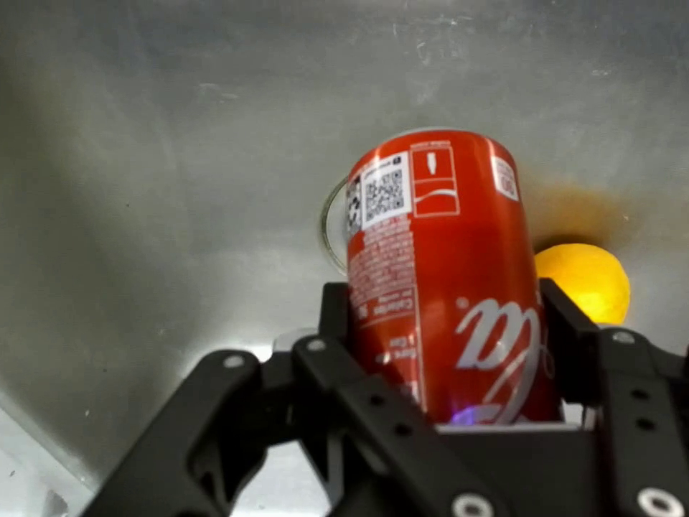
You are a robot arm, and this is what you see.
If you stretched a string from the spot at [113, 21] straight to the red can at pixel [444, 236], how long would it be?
17.5 centimetres

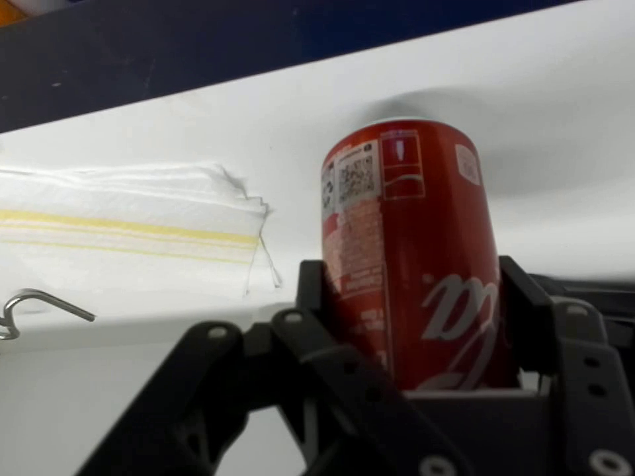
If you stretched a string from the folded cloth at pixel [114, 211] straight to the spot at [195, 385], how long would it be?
17.1 centimetres

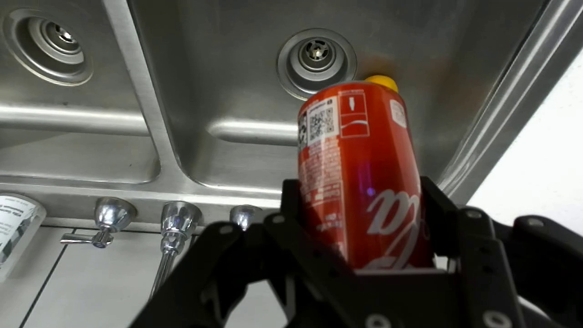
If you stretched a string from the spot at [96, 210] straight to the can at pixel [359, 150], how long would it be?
46.9 centimetres

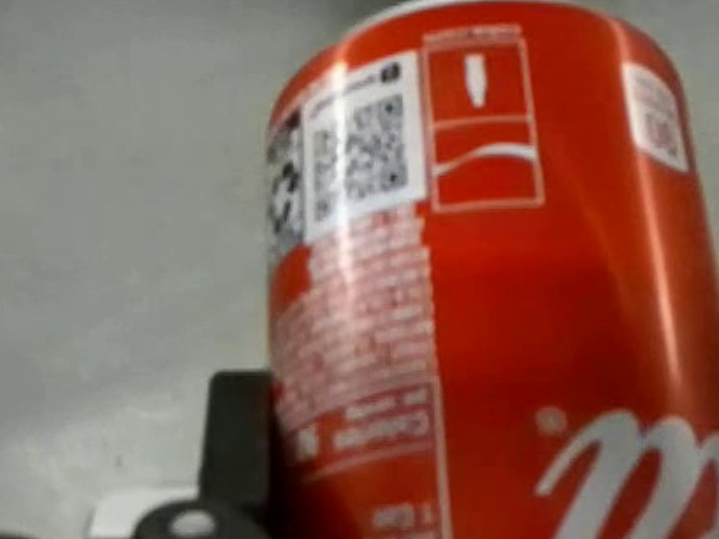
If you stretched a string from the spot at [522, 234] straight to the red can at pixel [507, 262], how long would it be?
0.4 centimetres

